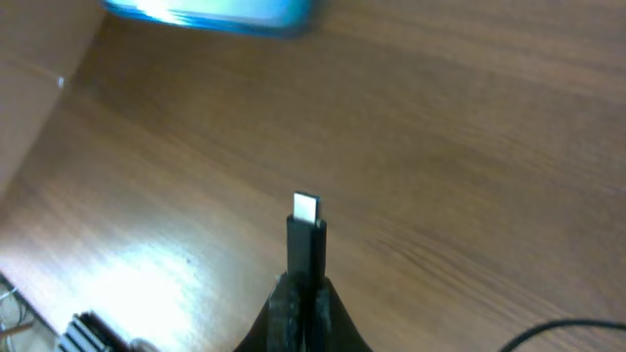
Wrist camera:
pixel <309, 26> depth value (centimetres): 51.8
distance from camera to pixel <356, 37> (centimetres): 48.6
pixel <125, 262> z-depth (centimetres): 52.3
